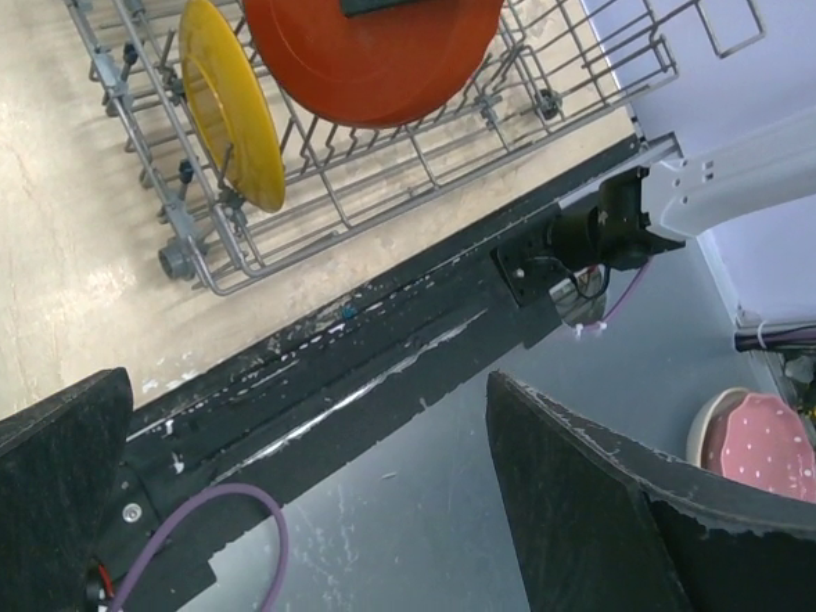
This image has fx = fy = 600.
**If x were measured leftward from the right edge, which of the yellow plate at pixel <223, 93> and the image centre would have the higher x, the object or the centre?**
the object

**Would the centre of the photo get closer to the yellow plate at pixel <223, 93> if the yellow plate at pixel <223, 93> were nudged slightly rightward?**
yes

